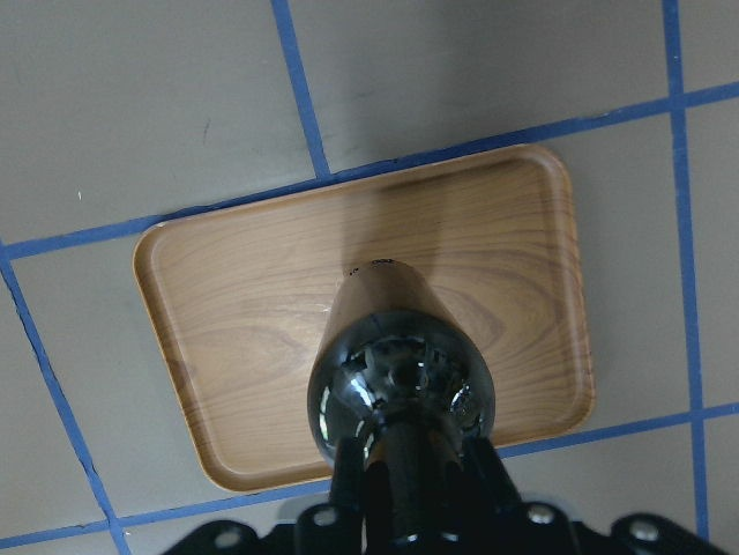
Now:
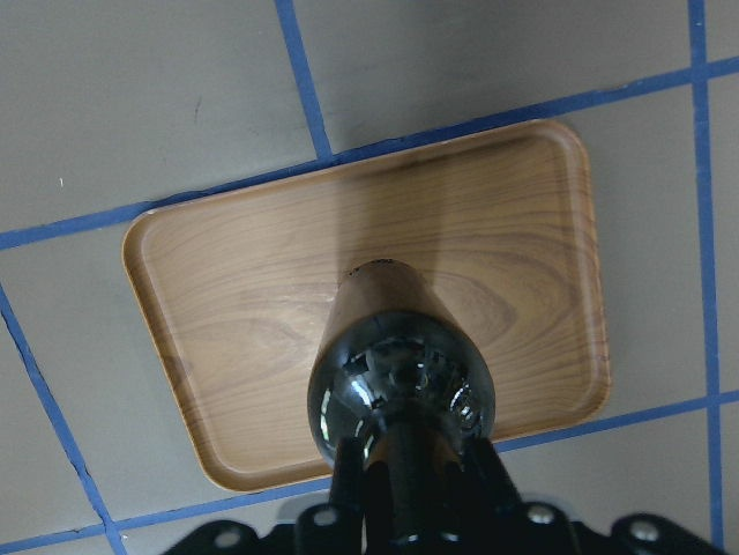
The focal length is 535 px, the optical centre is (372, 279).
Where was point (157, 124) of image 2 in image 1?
[169, 143]
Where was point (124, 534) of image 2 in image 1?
[127, 531]
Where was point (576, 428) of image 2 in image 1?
[562, 439]
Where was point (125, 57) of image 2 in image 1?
[141, 82]
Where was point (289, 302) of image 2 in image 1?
[288, 311]
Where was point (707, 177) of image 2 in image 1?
[686, 200]
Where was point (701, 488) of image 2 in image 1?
[685, 501]
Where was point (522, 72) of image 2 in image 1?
[509, 100]
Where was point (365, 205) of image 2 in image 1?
[360, 221]
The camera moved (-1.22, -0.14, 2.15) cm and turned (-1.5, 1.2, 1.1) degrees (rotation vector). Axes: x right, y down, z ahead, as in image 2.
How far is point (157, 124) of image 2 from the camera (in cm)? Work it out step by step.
Same point in image 1: (169, 143)
Lens distortion: small
Without the rotation = (169, 143) rotated by (1.5, -1.2, -1.1) degrees = (152, 131)
Parallax in y = 131 - 124 = 7 px, too small to triangulate
Estimated depth ≈ 33.9 cm
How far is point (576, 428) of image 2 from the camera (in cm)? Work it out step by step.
Same point in image 1: (562, 439)
Lens distortion: small
Without the rotation = (562, 439) rotated by (1.5, -1.2, -1.1) degrees = (551, 419)
Parallax in x = 551 - 576 = -25 px
Pixels from centre = 551 - 372 = 179 px
Depth = (focal length · move right - pixels from centre · move ahead) / parallax = (535 · (-1.22) - 179 · 2.15) / (-25) = (-652.7 - 384.85) / (-25) = -1037.55 / (-25) = 41.5 cm
